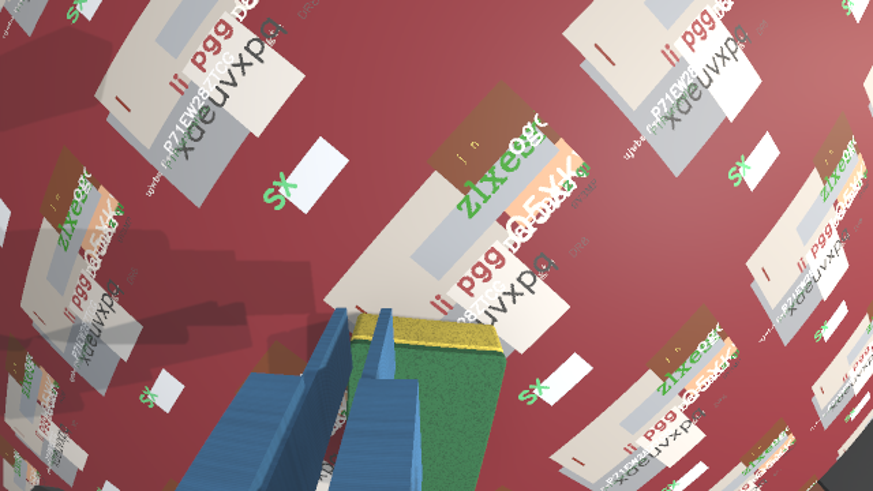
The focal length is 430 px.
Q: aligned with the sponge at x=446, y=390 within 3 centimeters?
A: nope
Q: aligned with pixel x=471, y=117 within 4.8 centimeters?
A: nope
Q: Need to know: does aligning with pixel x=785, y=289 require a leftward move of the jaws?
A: nope
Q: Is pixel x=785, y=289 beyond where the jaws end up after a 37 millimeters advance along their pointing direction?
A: yep
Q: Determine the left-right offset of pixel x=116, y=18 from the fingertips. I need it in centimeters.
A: About 13.2 centimeters to the left.
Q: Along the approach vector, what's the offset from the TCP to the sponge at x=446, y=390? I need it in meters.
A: 0.018 meters.
